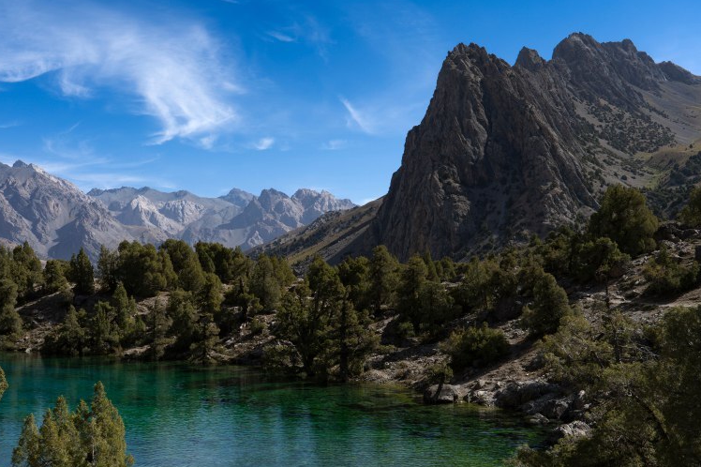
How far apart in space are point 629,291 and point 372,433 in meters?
42.8

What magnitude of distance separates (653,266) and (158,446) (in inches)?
2370

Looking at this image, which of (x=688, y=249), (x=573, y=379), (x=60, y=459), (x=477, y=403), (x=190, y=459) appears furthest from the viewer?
(x=688, y=249)

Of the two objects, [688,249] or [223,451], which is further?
[688,249]

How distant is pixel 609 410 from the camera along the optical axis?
19672 mm

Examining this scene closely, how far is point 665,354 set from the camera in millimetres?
17893

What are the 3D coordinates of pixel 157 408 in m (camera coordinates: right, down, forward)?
(-19.48, 17.70, 59.38)

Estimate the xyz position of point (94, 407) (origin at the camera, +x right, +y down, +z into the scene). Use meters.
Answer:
(-8.58, 5.83, 19.56)

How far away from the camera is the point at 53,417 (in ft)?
68.0

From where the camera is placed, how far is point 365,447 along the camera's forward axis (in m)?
44.3

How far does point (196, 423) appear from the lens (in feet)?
172

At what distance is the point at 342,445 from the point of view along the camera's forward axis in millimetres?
45136

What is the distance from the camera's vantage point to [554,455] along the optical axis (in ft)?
67.8

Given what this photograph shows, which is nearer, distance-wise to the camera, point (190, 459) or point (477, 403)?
point (190, 459)

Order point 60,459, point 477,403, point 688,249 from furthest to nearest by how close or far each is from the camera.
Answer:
point 688,249 > point 477,403 > point 60,459

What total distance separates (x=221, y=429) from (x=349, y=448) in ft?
40.5

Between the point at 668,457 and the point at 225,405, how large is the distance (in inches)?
2019

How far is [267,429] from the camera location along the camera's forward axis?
2012 inches

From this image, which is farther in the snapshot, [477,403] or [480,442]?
[477,403]

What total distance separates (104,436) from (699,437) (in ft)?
57.8

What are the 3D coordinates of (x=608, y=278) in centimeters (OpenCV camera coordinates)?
(3337, 613, 8076)

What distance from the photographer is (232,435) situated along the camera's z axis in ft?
158

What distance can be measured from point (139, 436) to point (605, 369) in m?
39.1
